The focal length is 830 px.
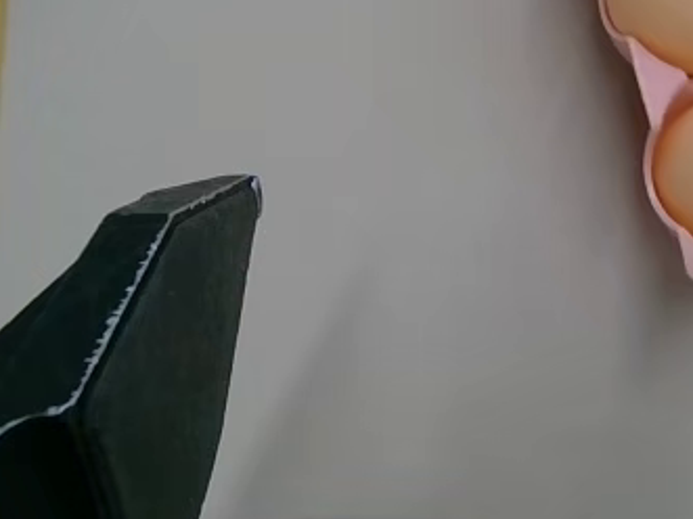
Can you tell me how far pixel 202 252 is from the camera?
0.08 meters

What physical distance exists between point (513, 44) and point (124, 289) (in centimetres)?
17.1

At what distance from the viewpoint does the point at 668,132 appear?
186 mm

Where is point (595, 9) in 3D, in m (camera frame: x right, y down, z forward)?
(0.071, -0.071, 0.223)

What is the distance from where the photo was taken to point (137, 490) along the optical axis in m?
0.07

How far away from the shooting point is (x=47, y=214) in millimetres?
200

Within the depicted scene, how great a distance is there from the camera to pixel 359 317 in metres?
0.19

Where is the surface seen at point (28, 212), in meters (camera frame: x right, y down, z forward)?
(-0.072, -0.011, 0.199)

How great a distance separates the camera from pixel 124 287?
7.0cm

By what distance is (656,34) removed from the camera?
0.18 m

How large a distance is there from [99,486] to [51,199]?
148 millimetres

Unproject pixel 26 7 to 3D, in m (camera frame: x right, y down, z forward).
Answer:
(-0.080, -0.063, 0.211)

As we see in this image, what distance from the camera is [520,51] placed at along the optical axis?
0.22 meters

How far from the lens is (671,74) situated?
0.600 feet
